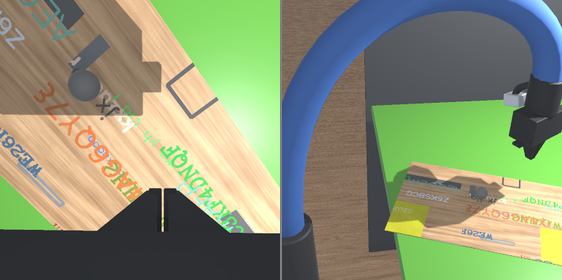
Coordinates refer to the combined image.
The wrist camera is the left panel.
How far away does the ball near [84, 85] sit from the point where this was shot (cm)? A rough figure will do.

18 centimeters.

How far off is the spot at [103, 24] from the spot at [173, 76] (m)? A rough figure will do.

0.08 meters.

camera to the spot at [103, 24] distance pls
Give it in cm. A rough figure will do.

19 centimeters.

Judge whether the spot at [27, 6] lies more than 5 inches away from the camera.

Yes.

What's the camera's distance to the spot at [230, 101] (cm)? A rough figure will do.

19 centimeters.

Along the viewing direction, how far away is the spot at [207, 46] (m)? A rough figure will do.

0.18 meters.

